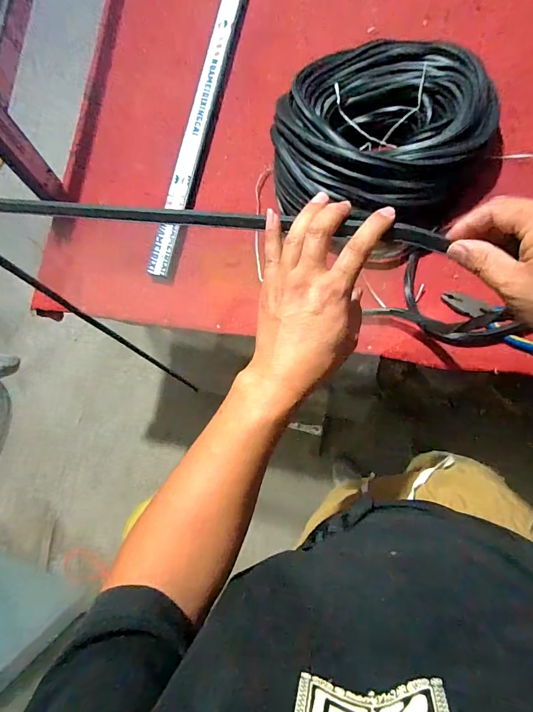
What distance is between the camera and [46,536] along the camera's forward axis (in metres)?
1.757

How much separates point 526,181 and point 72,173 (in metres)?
0.959

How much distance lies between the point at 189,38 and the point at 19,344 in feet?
5.211

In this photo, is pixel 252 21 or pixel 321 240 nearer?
pixel 321 240

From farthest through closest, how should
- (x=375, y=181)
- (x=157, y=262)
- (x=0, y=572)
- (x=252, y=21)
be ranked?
(x=0, y=572), (x=252, y=21), (x=157, y=262), (x=375, y=181)

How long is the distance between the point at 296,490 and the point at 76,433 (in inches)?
43.23

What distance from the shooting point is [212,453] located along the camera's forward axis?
1.133 feet

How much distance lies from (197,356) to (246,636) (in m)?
1.623

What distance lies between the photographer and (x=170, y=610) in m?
0.317

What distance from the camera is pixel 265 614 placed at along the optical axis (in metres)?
0.295

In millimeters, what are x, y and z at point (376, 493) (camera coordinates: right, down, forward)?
(184, 228, 643)

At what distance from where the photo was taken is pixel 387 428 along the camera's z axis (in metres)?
1.363

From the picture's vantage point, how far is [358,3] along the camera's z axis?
854mm

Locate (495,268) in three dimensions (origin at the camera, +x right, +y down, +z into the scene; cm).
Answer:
(18.7, -7.1, 32.4)

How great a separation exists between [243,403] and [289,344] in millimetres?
69

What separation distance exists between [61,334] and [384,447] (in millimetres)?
1555

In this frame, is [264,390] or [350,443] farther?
[350,443]

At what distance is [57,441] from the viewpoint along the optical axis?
6.065 feet

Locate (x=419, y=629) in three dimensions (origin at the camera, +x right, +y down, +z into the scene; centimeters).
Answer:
(10.5, 18.7, 26.0)

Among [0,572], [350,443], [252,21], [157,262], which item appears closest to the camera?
[157,262]

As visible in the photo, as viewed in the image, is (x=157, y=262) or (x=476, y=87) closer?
(x=476, y=87)

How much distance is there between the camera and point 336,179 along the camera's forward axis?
26.04 inches

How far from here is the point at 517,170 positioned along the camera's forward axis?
2.317 ft
